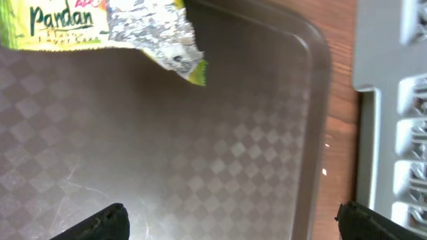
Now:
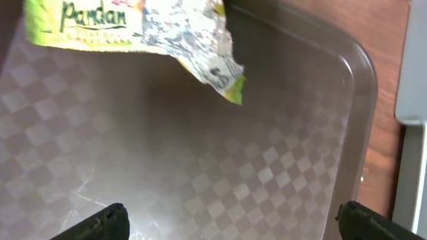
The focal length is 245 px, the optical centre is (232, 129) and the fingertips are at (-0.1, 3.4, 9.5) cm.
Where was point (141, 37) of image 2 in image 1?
[108, 34]
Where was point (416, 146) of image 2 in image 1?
[370, 111]
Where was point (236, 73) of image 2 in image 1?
[196, 58]
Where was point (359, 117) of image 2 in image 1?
[318, 90]
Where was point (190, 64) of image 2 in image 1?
[154, 54]
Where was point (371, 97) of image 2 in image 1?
[327, 71]
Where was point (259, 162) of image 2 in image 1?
[231, 138]
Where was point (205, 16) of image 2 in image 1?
[167, 10]
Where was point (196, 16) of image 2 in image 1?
[157, 11]
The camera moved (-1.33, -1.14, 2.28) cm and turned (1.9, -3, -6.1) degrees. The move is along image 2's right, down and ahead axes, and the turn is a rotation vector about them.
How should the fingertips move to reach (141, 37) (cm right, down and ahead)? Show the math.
Match in image 1: (108, 34)
Lens distortion: small
Corrected for the turn = (108, 34) rotated by (-1.9, 3, 6.1) degrees = (135, 34)
Parallax in x = 135 - 141 = -6 px, too small to triangulate
Estimated depth ≈ 17.2 cm
Right of the camera = (x - centre x) · depth / focal length = (141 - 232) · 17.2 / 245 = -6.4 cm
Down from the camera = (y - centre y) · depth / focal length = (37 - 129) · 17.2 / 245 = -6.5 cm
From the fingertips = (right, down, depth) - fingertips = (-6.4, -6.5, 17.2) - (-0.1, 3.4, 9.5) = (-6.3, -9.9, 7.7) cm
Would closing now pinch that exact spot? no
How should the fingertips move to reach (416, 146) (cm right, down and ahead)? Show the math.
Match in image 1: (370, 111)
Lens distortion: small
Corrected for the turn = (370, 111) rotated by (-1.9, 3, 6.1) degrees = (388, 135)
Parallax in x = 388 - 416 = -28 px
Pixels from centre = 388 - 232 = 156 px
Depth = (focal length · move right - pixels from centre · move ahead) / parallax = (245 · (-1.33) - 156 · 2.28) / (-28) = (-325.85 - 355.68) / (-28) = -681.53 / (-28) = 24.3 cm
Right of the camera ≈ 18.6 cm
Down from the camera ≈ 1.7 cm
From the fingertips = (right, down, depth) - fingertips = (18.6, 1.7, 24.3) - (-0.1, 3.4, 9.5) = (18.7, -1.7, 14.8) cm
Would closing now pinch that exact spot? no
